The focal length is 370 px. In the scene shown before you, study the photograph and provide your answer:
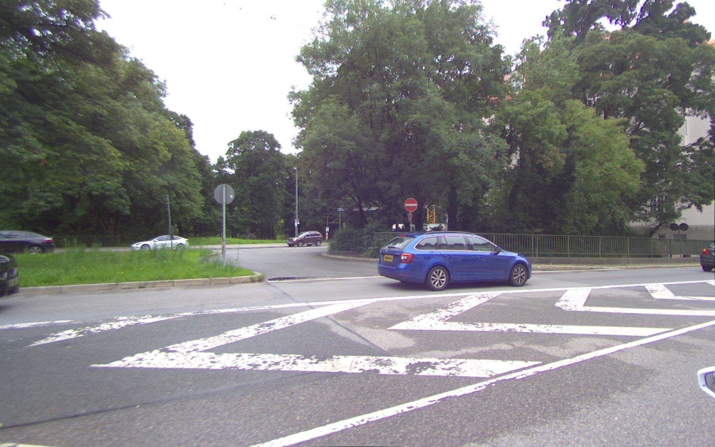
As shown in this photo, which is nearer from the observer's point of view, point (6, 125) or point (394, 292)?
point (394, 292)

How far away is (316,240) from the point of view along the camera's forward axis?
150ft

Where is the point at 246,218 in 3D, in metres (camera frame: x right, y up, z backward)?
(-20.93, 1.40, -67.36)

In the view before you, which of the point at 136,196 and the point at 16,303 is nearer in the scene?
the point at 16,303

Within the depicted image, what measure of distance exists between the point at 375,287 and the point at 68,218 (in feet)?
128

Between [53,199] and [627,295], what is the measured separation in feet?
127

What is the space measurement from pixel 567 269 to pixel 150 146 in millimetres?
17557

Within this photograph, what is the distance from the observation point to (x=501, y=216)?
25.6 meters

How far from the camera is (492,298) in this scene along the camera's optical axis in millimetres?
7901

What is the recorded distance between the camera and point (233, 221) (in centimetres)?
6672

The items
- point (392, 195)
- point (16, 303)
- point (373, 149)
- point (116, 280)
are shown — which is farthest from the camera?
point (392, 195)

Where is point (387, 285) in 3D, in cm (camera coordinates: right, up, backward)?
(70, -147, -947)

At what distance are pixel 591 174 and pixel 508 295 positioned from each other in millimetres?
14198

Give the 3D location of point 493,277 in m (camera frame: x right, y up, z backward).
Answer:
(3.59, -1.32, -9.91)

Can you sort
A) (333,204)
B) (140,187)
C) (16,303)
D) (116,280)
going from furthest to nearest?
(333,204) → (140,187) → (116,280) → (16,303)

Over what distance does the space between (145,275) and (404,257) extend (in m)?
6.83

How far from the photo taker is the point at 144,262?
11827 mm

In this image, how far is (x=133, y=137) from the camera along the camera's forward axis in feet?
43.0

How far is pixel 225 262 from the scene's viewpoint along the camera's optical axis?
453 inches

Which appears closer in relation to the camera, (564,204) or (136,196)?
(564,204)

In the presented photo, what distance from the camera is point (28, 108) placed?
34.9 ft

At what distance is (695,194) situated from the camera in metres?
24.1

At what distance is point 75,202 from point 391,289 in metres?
40.9
